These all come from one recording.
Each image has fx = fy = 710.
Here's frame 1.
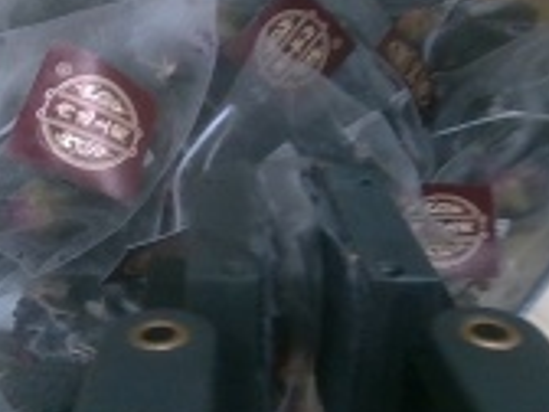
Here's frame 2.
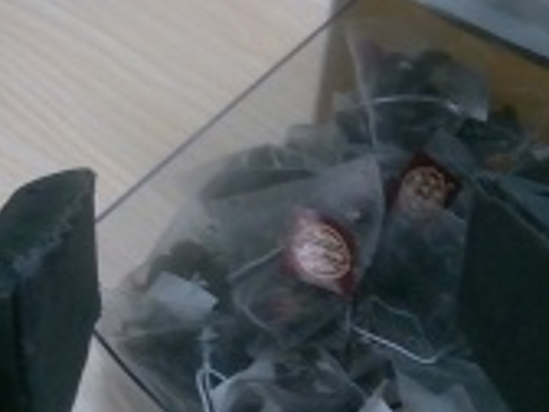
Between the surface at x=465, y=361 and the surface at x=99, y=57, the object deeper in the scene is the surface at x=99, y=57.
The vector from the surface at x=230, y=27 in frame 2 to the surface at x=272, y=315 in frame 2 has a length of 22.5cm.
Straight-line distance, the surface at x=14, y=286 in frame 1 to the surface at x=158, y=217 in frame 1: 3.1cm.
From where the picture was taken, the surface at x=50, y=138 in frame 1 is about 10.4cm away.
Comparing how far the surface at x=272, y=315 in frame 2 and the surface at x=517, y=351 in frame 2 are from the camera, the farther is the surface at x=272, y=315 in frame 2.
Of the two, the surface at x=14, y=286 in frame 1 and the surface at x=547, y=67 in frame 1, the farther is the surface at x=547, y=67 in frame 1.
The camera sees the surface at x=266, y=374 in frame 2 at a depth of 19.5cm.
